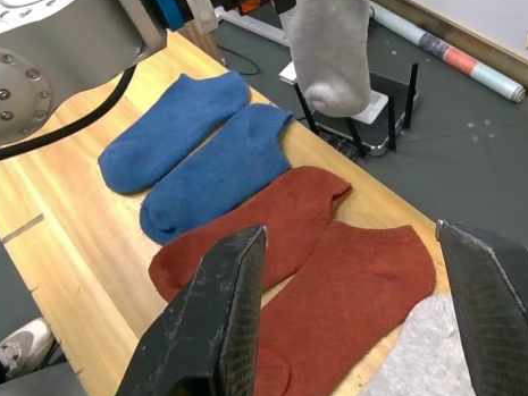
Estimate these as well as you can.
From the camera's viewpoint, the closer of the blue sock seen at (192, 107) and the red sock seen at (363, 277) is the red sock.
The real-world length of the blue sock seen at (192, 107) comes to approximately 17.7 cm.
